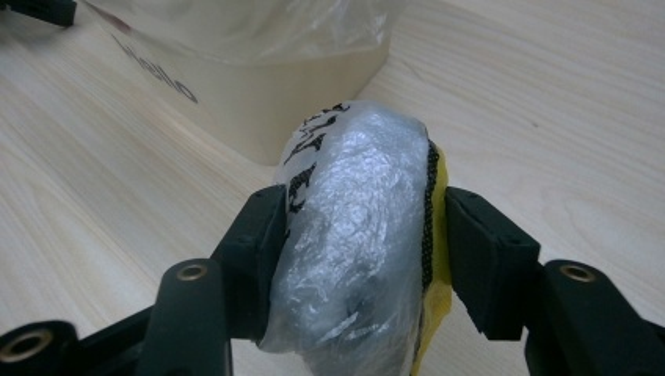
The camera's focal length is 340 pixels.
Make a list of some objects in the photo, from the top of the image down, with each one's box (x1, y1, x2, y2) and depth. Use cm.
beige plastic container: [96, 14, 389, 164]; 16.9 cm
black plastic object: [212, 185, 285, 342]; 8.5 cm
black plastic object: [445, 186, 540, 340]; 8.7 cm
black plastic object: [135, 258, 232, 376]; 6.4 cm
black plastic object: [525, 260, 665, 376]; 6.6 cm

